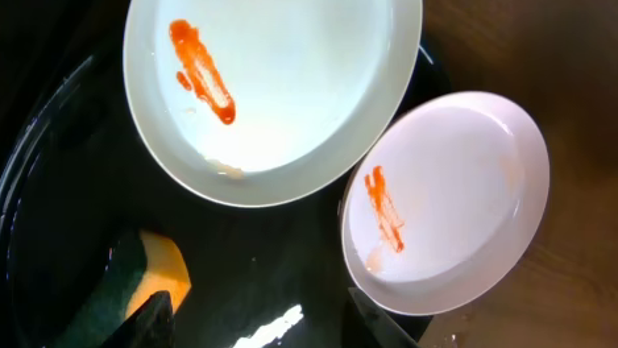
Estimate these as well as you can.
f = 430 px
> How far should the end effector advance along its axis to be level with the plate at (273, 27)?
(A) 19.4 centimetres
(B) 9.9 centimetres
(A)
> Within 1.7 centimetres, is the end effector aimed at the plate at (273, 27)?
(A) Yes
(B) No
(B)
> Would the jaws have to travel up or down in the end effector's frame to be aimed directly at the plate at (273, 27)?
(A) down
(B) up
(B)
